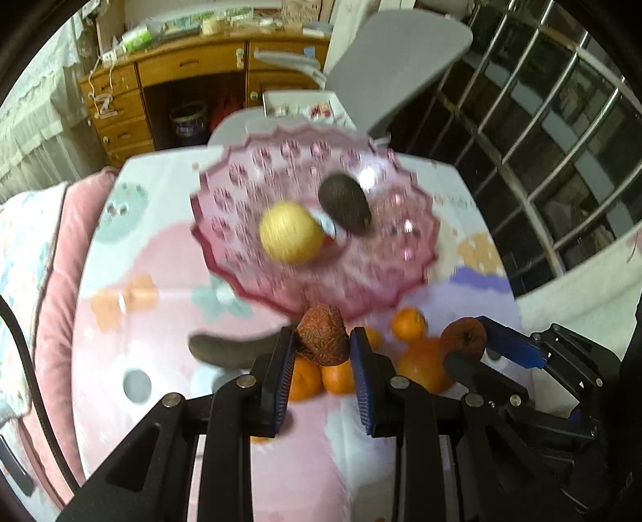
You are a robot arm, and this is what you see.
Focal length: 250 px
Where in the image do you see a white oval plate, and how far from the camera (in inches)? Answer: I can't find the white oval plate in this picture.
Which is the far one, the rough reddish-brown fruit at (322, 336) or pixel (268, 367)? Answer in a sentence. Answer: The more distant is the rough reddish-brown fruit at (322, 336).
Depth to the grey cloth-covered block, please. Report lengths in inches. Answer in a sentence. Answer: No grey cloth-covered block in view, so I can't say.
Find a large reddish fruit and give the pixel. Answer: (422, 364)
